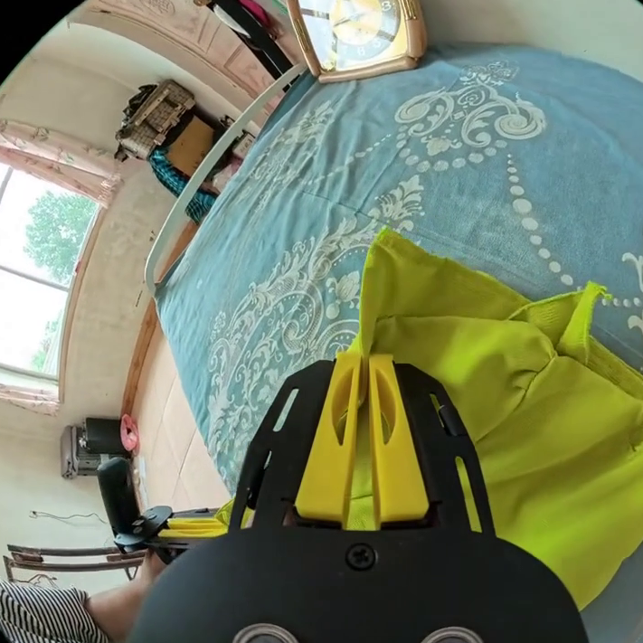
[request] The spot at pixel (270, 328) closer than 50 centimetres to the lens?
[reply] Yes.
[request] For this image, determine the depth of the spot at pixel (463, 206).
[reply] 26.6 centimetres or so.
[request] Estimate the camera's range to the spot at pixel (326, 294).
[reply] It's about 35.6 centimetres away.
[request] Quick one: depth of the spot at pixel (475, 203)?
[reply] The spot at pixel (475, 203) sits about 25.7 centimetres away.
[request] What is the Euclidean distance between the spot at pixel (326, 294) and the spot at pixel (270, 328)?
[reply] roughly 11.5 centimetres
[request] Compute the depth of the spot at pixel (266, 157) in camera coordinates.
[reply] The spot at pixel (266, 157) sits about 67.9 centimetres away.
